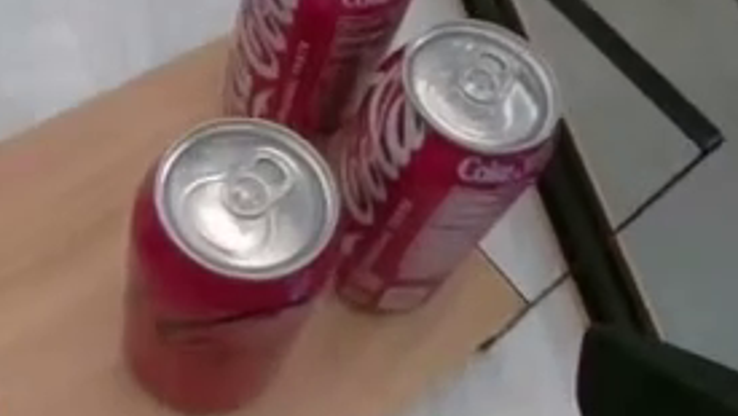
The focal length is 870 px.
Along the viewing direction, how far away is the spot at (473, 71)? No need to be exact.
12 inches
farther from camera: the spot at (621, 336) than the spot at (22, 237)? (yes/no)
no
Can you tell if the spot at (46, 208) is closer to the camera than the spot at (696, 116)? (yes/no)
no
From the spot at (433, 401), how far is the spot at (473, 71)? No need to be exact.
7 inches
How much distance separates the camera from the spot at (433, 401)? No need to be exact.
17 inches
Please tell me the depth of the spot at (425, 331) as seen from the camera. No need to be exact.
15 inches
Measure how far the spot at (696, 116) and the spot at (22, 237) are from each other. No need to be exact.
10 inches
